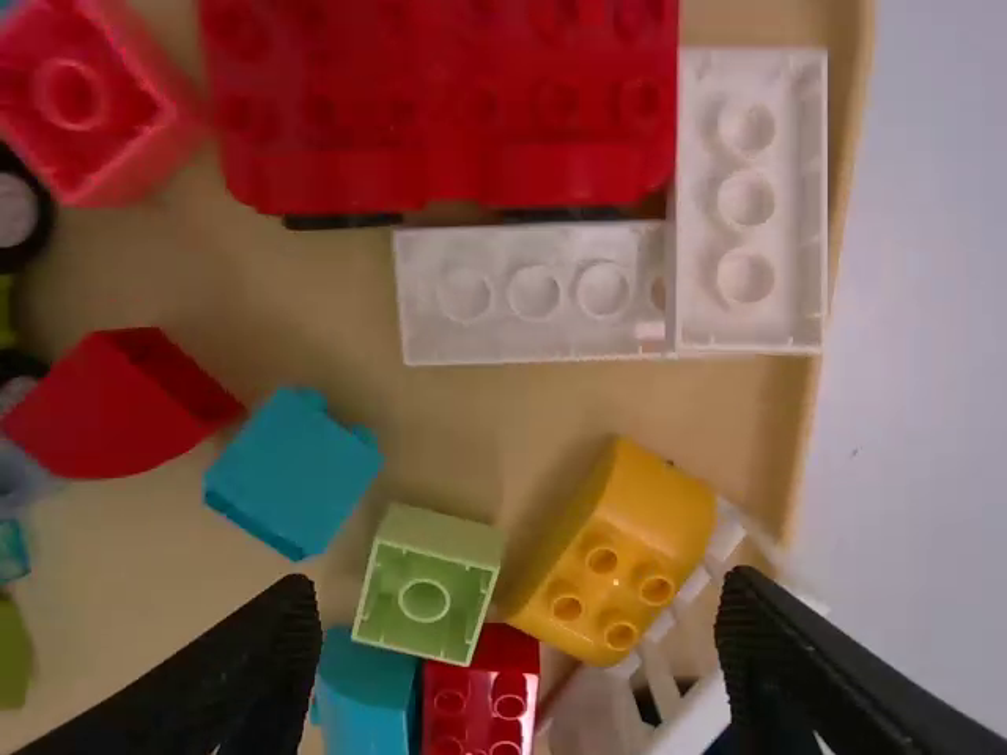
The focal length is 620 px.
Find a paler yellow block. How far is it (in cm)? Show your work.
Location: (614, 562)
Opposite edges: (553, 645), (678, 471)
Apparent size = sqrt((678 - 553)**2 + (645 - 471)**2) = 214 px
Physical size ~ 5.7 cm
Distance = focal length * physical size / apparent size = 620 * 5.7 / 214 = 16.5 cm
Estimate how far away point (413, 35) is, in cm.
11.7
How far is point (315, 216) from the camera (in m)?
0.129
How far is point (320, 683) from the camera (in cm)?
16.9
